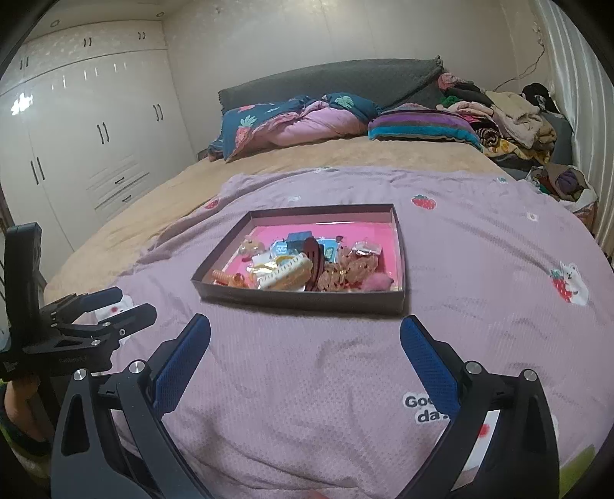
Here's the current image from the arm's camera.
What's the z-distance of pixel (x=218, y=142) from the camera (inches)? 59.7 inches or so.
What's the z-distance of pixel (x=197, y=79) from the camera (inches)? 78.8 inches or so.
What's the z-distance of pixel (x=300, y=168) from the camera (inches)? 34.2 inches or so.
